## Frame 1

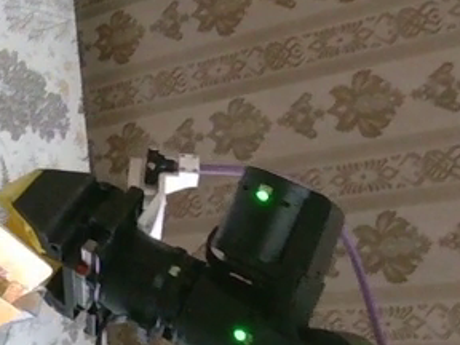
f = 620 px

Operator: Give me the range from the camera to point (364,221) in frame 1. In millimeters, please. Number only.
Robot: 626
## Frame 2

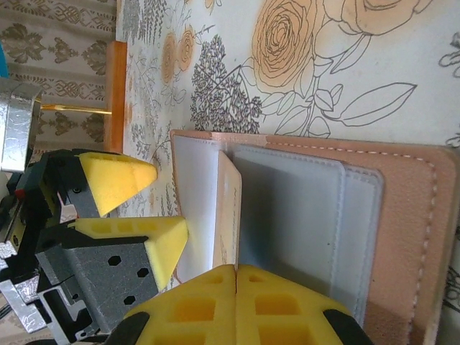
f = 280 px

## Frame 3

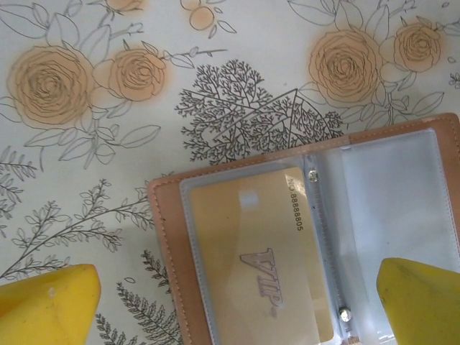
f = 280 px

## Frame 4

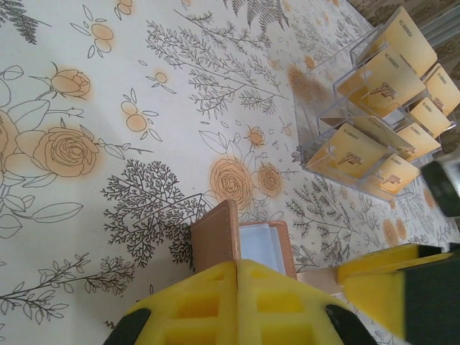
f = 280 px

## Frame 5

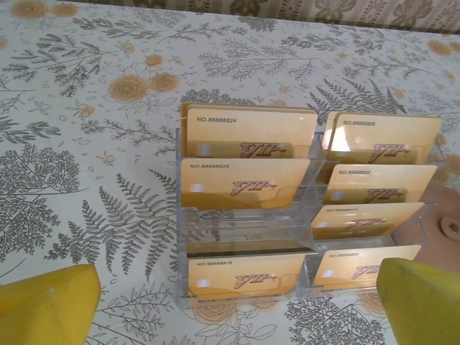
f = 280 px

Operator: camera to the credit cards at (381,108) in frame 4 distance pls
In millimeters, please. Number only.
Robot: 290
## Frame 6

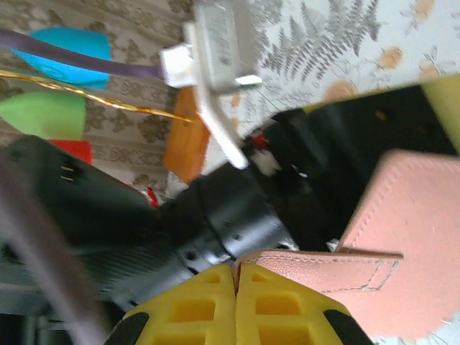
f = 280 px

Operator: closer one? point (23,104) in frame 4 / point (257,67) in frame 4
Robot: point (23,104) in frame 4
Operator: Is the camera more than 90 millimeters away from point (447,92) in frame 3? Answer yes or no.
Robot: Yes.
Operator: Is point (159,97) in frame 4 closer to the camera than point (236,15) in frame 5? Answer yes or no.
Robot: Yes.
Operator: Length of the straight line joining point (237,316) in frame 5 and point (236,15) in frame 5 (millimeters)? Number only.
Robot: 415
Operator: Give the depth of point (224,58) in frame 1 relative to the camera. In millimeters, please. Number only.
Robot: 691
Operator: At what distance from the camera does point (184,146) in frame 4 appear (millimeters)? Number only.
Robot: 186
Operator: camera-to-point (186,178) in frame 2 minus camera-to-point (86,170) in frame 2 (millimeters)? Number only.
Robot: -47
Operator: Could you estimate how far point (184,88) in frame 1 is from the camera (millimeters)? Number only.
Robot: 706
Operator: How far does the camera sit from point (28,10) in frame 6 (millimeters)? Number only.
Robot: 464
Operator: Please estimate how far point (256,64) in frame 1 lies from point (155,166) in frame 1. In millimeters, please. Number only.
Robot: 256
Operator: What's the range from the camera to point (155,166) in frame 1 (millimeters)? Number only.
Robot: 461
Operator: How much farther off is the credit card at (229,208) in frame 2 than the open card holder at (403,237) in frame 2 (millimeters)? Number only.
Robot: 51
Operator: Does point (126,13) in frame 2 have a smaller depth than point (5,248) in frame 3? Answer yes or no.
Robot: No.
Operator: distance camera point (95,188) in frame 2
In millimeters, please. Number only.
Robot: 236
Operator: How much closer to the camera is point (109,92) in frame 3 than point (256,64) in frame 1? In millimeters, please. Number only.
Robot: 540
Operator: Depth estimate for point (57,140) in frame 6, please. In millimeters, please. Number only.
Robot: 406
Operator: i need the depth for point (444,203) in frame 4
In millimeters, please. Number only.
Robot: 200
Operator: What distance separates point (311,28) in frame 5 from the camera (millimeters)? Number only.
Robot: 431
